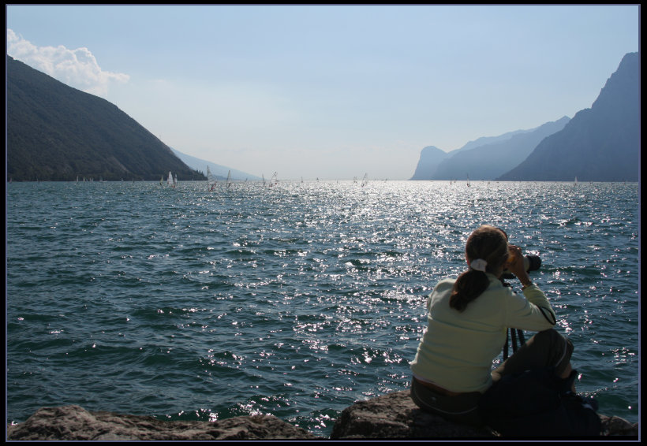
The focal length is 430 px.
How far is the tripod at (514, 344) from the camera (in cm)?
458.2
